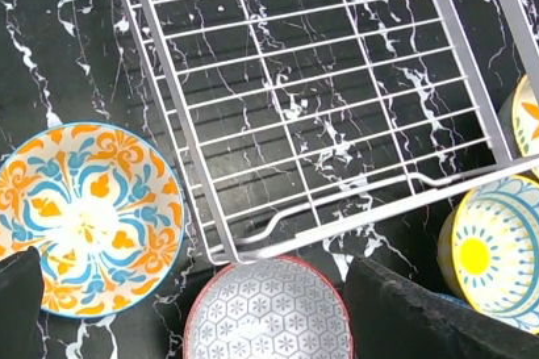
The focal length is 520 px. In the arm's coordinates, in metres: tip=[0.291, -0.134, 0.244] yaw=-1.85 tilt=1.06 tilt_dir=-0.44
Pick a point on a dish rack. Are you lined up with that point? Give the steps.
Dish rack: pixel (309, 67)
Going straight down, the gripper lands at: (110, 275)
Error right in the image ≈ 0.163 m
Error up in the image ≈ 0.175 m
Image right, in the arm's axes = (cos(yaw), sin(yaw)) = (cos(-1.85), sin(-1.85)) = (-0.276, -0.961)
Image up, in the arm's axes = (-sin(yaw), cos(yaw)) = (0.961, -0.276)
Move = error right × image right + error up × image up = 0.163 × (-0.276, -0.961) + 0.175 × (0.961, -0.276) = (0.123, -0.205) m
New position = tip + move = (0.291, -0.134) + (0.123, -0.205) = (0.414, -0.339) m
Distance to move = √(0.123² + (-0.205)²) = 0.239 m
Lined up (within 0.02 m)? 0.239 ≥ 0.02, so no
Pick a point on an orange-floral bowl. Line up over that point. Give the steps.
Orange-floral bowl: pixel (84, 193)
Going straight down, the gripper lands at: (110, 275)
Error right in the image ≈ -0.018 m
Error up in the image ≈ 0.056 m
Image right, in the arm's axes = (cos(yaw), sin(yaw)) = (cos(-1.85), sin(-1.85)) = (-0.276, -0.961)
Image up, in the arm's axes = (-sin(yaw), cos(yaw)) = (0.961, -0.276)
Move = error right × image right + error up × image up = -0.018 × (-0.276, -0.961) + 0.056 × (0.961, -0.276) = (0.059, 0.002) m
New position = tip + move = (0.291, -0.134) + (0.059, 0.002) = (0.350, -0.132) m
Distance to move = √(0.059² + 0.002²) = 0.059 m
Lined up to begin with (within 0.02 m)? 0.059 ≥ 0.02, so no
